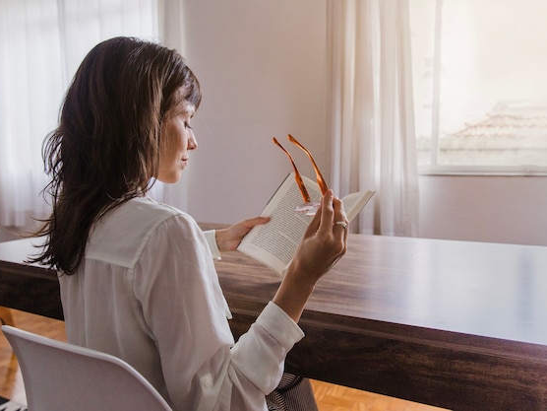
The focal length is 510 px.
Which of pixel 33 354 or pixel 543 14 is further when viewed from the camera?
pixel 543 14

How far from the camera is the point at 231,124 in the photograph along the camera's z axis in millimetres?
3098

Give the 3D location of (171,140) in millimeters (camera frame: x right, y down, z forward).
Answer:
(-161, -103, 803)

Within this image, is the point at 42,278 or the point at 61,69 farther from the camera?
the point at 61,69

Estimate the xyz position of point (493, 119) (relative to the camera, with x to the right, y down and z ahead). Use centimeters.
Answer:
(105, -41, 240)

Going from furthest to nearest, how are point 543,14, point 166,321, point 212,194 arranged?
1. point 212,194
2. point 543,14
3. point 166,321

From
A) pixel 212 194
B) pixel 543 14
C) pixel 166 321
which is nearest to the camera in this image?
pixel 166 321

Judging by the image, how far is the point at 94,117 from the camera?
71 centimetres

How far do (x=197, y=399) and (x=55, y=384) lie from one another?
177 mm

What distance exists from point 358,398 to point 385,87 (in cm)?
143

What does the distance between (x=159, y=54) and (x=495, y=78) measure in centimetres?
206

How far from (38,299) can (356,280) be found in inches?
27.8

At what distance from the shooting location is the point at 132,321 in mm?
647

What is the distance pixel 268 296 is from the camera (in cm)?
91

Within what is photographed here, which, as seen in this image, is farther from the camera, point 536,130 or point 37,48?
point 37,48

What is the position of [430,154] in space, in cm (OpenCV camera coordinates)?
(80, -26, 257)

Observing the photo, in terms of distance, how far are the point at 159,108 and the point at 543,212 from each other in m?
2.10

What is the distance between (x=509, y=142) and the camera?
7.80 feet

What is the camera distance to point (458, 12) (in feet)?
8.01

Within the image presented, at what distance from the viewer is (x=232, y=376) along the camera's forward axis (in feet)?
2.10

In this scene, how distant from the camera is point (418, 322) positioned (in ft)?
2.39

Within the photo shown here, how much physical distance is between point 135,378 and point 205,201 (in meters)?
2.73

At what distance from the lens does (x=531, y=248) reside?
4.11 ft
